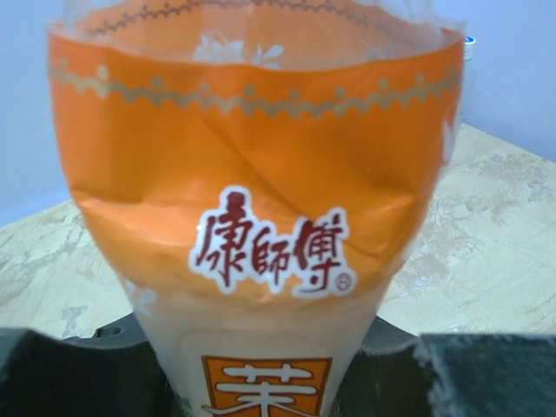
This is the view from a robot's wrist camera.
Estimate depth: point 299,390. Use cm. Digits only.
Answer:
6.2
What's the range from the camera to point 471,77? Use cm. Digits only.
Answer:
64.0
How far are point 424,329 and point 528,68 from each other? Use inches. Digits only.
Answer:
18.9
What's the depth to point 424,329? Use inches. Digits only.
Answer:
14.9
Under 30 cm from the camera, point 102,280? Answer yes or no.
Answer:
No.
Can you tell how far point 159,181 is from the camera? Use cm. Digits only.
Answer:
5.1
